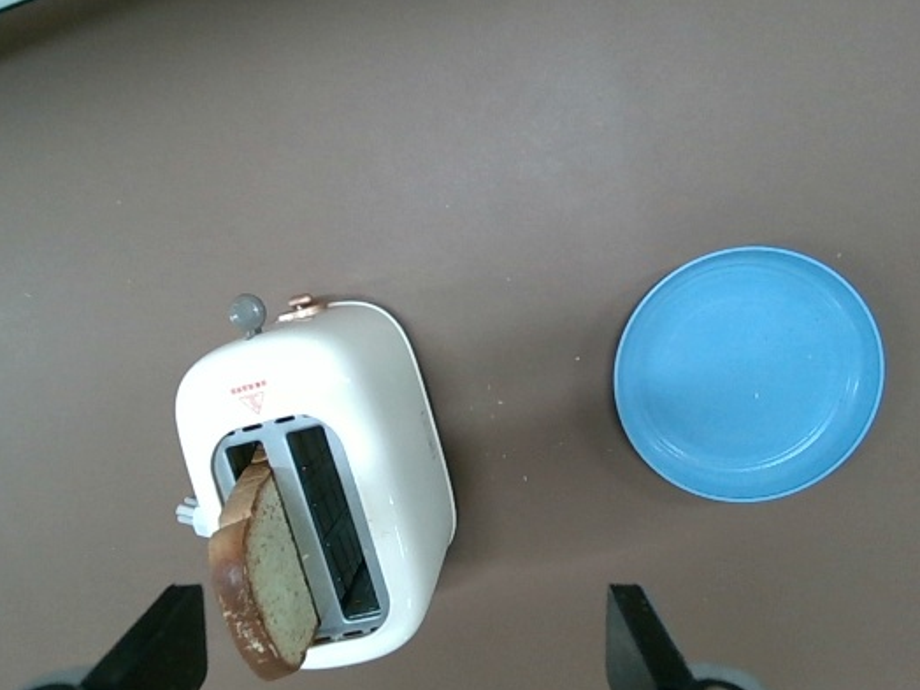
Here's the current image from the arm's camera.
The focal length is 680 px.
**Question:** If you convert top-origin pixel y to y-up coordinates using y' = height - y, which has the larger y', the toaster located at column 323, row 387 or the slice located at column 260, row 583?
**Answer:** The toaster

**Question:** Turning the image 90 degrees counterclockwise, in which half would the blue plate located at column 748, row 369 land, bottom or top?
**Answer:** Top

